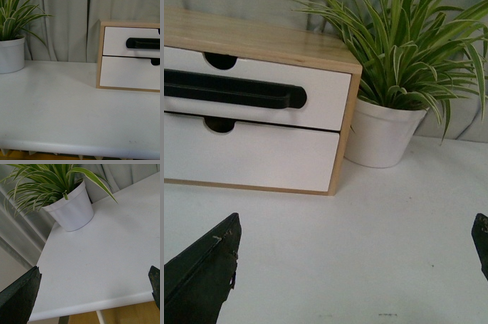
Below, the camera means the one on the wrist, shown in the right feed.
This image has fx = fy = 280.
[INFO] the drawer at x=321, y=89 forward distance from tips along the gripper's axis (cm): 28.1
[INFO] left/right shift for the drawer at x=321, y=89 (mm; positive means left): +17
